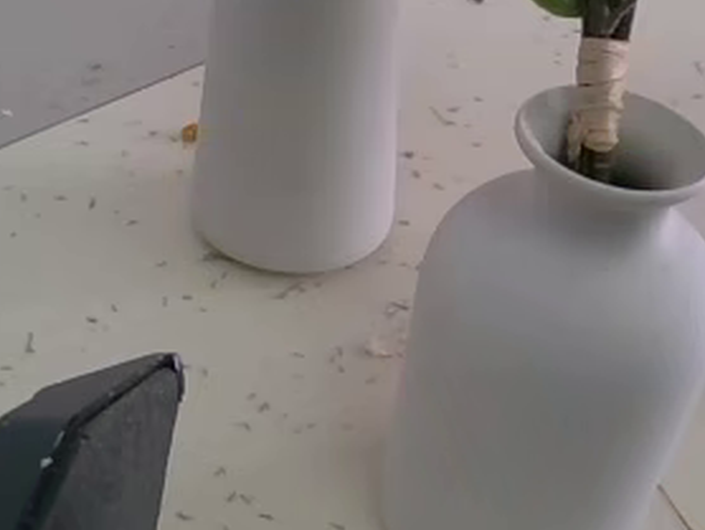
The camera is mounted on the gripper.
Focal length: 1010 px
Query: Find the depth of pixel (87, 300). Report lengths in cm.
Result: 36.1 centimeters
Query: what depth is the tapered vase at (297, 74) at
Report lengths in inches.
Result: 13.1 inches
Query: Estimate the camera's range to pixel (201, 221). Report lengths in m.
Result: 0.381 meters
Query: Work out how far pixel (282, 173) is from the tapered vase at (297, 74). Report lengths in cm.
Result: 3.7 centimeters
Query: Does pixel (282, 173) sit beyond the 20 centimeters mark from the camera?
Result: yes
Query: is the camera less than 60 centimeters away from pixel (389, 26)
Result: yes
